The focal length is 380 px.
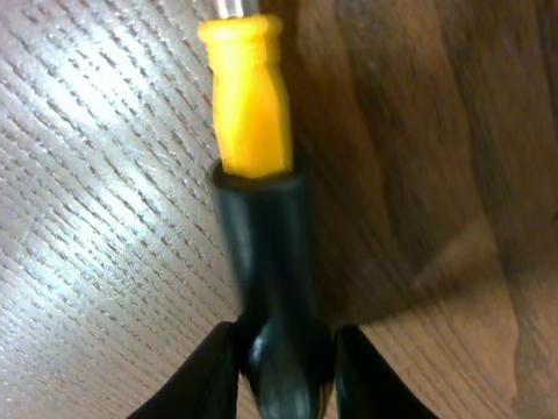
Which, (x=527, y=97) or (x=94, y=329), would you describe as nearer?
(x=527, y=97)

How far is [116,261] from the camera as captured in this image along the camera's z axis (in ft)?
0.303

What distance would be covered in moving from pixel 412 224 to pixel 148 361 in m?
0.087

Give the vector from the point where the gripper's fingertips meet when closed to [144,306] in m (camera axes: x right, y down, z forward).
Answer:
(-0.038, -0.008, 0.006)

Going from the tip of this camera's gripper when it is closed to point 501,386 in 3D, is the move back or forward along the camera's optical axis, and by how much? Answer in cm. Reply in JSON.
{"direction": "forward", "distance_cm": 2.0}

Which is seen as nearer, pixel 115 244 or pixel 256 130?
pixel 256 130

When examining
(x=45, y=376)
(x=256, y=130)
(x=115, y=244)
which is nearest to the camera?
(x=256, y=130)

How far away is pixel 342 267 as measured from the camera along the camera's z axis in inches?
3.56

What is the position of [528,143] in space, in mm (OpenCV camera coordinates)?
(49, -13, 72)

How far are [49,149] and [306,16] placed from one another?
56mm

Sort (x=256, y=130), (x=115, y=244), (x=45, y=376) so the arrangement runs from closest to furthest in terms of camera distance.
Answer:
(x=256, y=130), (x=115, y=244), (x=45, y=376)

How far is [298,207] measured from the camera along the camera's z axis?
68mm

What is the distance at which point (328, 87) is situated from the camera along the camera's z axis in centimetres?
6.8

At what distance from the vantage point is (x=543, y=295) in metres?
0.093

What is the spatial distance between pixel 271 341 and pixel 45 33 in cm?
7.1

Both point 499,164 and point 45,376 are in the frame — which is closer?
point 499,164

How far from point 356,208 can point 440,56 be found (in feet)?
0.109

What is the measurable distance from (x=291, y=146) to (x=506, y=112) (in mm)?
41

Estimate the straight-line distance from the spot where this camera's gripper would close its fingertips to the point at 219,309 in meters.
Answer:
0.020

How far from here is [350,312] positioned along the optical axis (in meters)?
0.099

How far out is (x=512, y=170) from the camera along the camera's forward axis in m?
0.075

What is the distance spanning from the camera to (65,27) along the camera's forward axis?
64 mm

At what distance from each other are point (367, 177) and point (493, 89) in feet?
0.090

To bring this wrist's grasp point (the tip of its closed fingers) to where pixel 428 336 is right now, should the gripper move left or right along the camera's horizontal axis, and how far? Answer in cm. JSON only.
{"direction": "right", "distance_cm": 4.0}

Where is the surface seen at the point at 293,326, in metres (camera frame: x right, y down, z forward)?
(0.003, 0.024, 0.079)

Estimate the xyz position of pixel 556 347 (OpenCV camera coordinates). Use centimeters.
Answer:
(7.9, 3.9, 10.4)

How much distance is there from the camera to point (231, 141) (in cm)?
6.4
